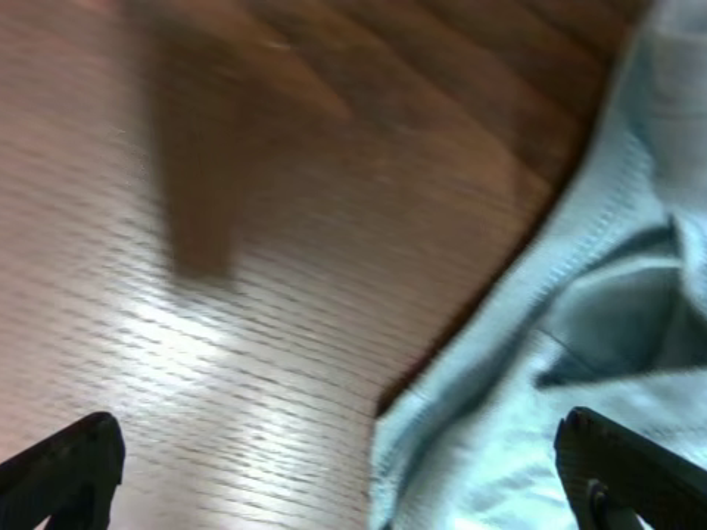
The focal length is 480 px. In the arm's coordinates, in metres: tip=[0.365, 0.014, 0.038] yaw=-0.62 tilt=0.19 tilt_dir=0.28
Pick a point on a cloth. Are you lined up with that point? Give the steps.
Cloth: at (639, 324)
Going straight down, the gripper lands at: (318, 330)
Error right in the picture ~ 0.097 m
Error up in the picture ~ 0.002 m
Picture right, in the arm's axes = (cos(yaw), sin(yaw)) = (cos(-0.62), sin(-0.62)) = (0.814, -0.581)
Picture up, in the arm's axes = (-sin(yaw), cos(yaw)) = (0.581, 0.814)
Move = error right * picture right + error up * picture up = 0.097 * (0.814, -0.581) + 0.002 * (0.581, 0.814) = (0.080, -0.055) m
Goal = tip + move = (0.365, 0.014) + (0.080, -0.055) = (0.445, -0.041) m
Length of the move = sqrt(0.080**2 + (-0.055)**2) = 0.097 m
Lined up (within 0.02 m)? 0.097 >= 0.02, so no
